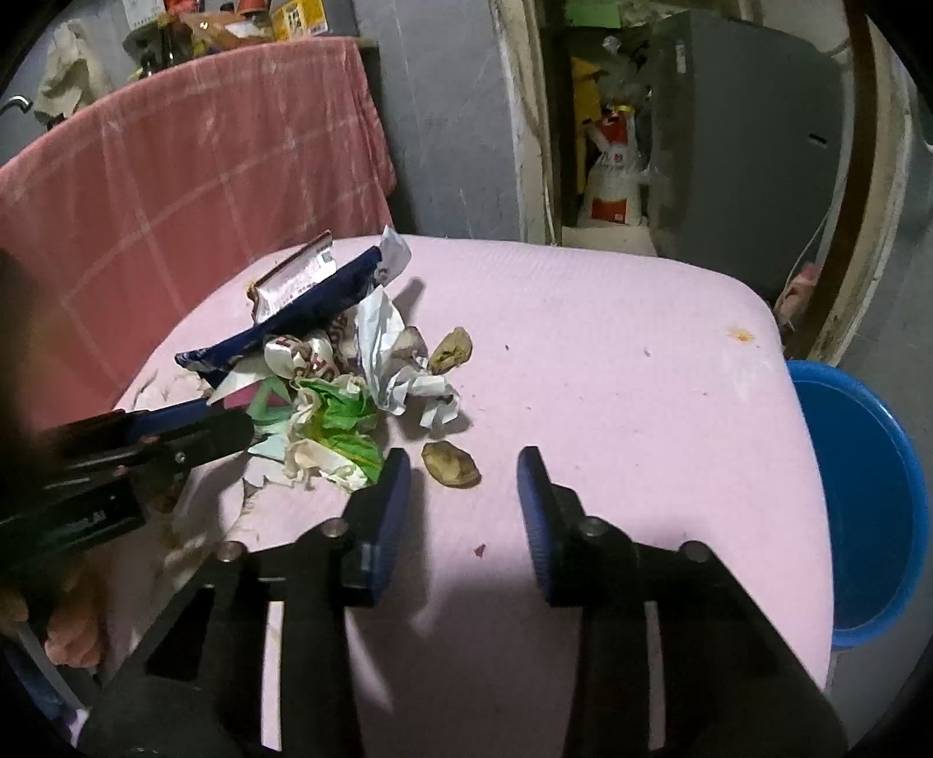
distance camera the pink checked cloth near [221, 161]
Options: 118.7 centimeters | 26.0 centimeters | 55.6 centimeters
26.0 centimeters
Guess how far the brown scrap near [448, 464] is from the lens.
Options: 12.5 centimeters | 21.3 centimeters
12.5 centimeters
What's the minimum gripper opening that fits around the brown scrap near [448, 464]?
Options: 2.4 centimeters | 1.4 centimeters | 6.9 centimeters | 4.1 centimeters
1.4 centimeters
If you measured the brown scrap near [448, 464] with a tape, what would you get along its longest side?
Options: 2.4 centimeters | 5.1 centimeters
2.4 centimeters
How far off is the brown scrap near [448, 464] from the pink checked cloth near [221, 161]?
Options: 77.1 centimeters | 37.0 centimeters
37.0 centimeters
